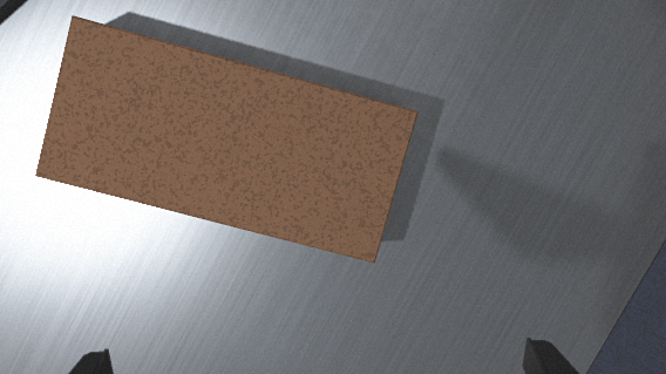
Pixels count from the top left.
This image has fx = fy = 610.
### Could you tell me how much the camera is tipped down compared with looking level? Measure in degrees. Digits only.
81

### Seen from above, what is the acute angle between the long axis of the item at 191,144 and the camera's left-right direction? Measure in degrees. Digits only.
16

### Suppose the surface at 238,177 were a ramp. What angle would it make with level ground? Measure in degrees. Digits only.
0

